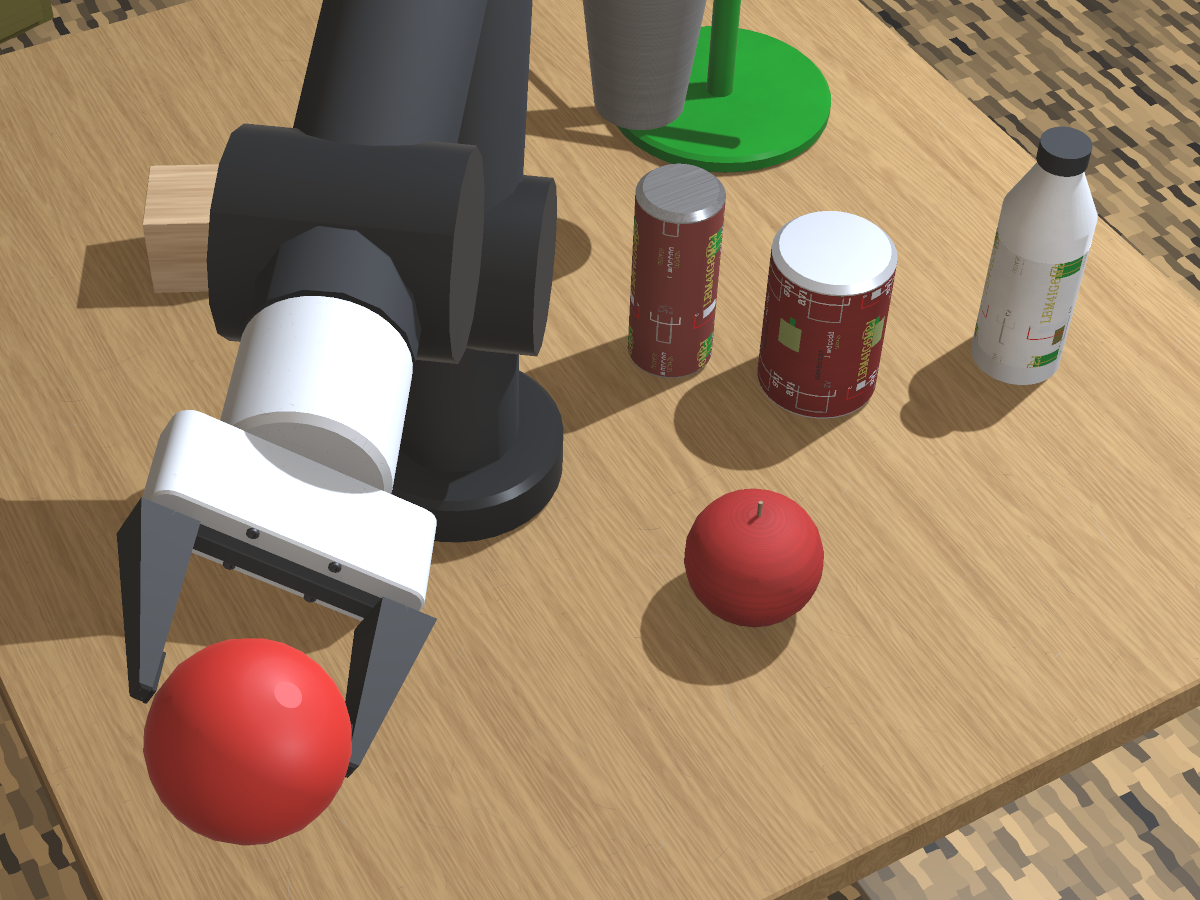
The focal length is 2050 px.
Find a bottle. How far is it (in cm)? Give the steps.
Pixel: (1037, 263)
Edge pixels: (993, 244), (1084, 266)
Size in pixels = √((1084 - 993)² + (266 - 244)²) = 94 px
True size ≈ 5.5 cm
Depth = focal length · true size / size in pixels = 2050 · 5.5 / 94 = 119.9 cm
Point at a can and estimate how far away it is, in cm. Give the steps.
Pixel: (675, 269)
Edge pixels: (632, 268), (718, 273)
Size in pixels = √((718 - 632)² + (273 - 268)²) = 86 px
True size ≈ 5.1 cm
Depth = focal length · true size / size in pixels = 2050 · 5.1 / 86 = 121.6 cm
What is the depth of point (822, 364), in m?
1.22
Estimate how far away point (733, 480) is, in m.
1.22
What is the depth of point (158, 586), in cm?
72.9
